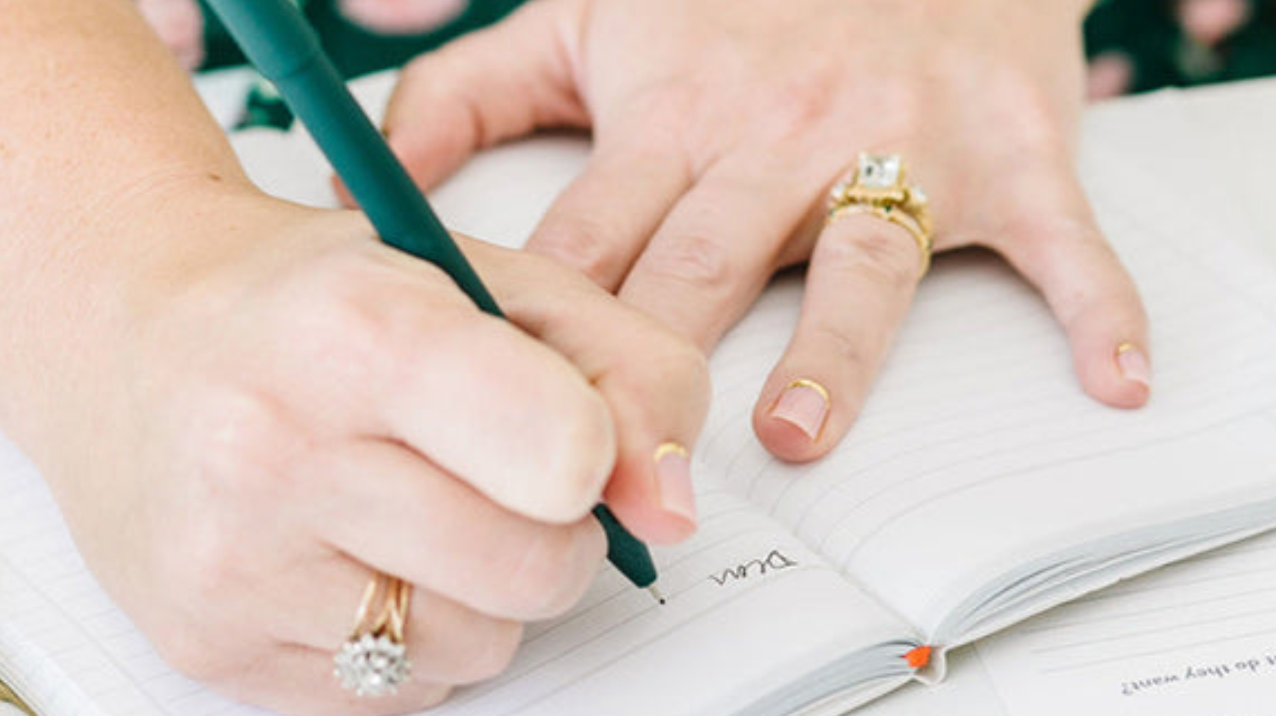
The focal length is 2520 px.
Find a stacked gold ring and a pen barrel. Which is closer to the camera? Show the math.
Stacked gold ring: pixel (885, 200), depth ≈ 52.2 cm
Pen barrel: pixel (377, 175), depth ≈ 38.6 cm
Comparison: 38.6 < 52.2
Closer to the camera: pen barrel
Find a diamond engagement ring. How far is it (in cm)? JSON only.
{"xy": [377, 641], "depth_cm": 39.4}
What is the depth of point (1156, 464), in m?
0.462
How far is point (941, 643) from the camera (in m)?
0.427
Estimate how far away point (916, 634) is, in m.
0.427
